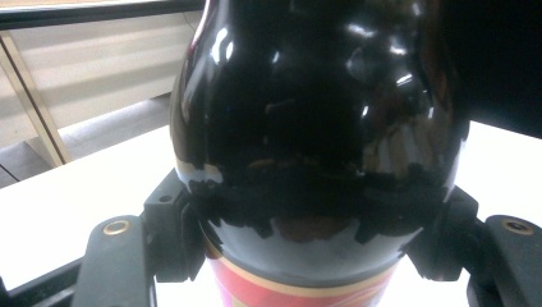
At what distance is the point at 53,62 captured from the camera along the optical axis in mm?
1100

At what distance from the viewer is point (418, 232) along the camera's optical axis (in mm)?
66

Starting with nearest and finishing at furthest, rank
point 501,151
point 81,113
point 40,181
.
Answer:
point 40,181 < point 501,151 < point 81,113

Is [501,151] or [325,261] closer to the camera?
[325,261]

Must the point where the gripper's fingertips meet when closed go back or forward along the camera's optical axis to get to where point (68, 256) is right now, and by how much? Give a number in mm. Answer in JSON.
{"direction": "forward", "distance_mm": 98}

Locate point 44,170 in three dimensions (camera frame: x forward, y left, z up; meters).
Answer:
(1.300, 1.074, -0.080)

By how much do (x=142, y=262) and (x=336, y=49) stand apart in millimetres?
57

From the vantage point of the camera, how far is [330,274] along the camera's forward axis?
6.9cm

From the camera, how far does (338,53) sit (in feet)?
0.161

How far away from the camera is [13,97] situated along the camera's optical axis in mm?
1048

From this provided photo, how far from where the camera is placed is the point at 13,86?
103.4cm

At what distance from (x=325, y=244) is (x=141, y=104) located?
6.961 feet

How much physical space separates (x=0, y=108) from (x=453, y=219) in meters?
1.438

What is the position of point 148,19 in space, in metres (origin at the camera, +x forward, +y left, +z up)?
(1.333, 0.592, 0.648)

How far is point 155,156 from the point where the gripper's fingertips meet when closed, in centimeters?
28.2

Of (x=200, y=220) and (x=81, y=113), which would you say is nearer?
(x=200, y=220)

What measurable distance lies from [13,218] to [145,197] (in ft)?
0.408

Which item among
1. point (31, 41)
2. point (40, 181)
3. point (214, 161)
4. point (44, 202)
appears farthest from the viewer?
point (31, 41)

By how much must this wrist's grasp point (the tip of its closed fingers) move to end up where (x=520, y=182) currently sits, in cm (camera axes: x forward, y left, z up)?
(17.9, -25.6, -2.3)

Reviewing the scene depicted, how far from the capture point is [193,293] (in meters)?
0.189

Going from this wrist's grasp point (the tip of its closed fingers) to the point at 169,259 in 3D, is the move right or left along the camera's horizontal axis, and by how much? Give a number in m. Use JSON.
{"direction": "left", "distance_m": 0.037}

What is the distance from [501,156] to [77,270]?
1.377 ft

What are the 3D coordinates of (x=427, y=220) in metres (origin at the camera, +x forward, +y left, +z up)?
(0.064, -0.036, -0.016)

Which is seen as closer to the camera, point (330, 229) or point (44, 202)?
point (330, 229)

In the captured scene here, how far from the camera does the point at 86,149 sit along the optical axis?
1.497 meters

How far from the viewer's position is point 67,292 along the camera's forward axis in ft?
0.203

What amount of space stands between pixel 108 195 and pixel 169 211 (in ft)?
0.776
